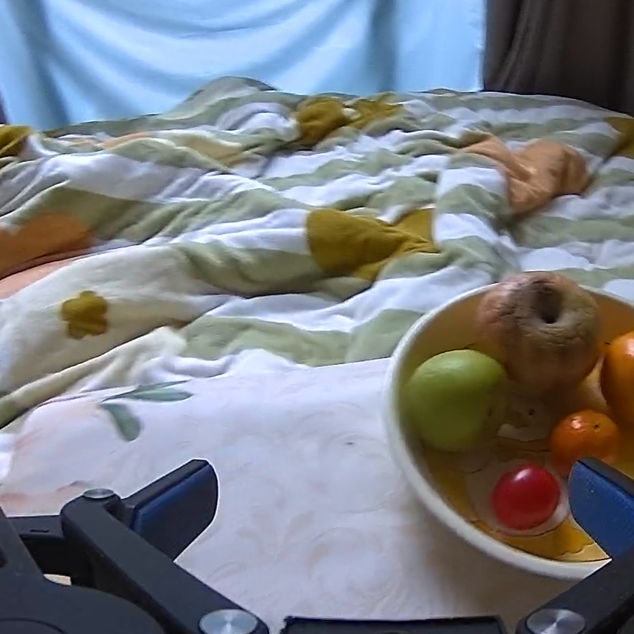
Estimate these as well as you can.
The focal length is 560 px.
Question: width of the yellow-green fruit @ (455, 398) less than 4 inches?
[a] Yes [b] No
Answer: [a] Yes

Question: With the gripper camera fixed, should the bowl @ (447, 327) be shifted right or left to centre it horizontally?
[a] left [b] right
Answer: [a] left

Question: To get the yellow-green fruit @ (455, 398) to the horizontal middle of the wrist-camera image, which way does it need to be moved sideways?
[a] right [b] left
Answer: [b] left

